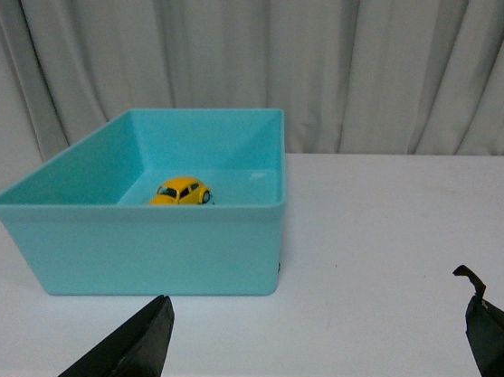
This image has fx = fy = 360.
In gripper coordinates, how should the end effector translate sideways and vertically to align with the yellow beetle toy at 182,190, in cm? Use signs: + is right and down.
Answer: [-13.9, 13.7]
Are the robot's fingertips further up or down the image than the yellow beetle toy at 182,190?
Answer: down
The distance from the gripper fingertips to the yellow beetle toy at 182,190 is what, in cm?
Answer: 41.6
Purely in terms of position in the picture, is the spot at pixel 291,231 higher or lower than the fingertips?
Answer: higher
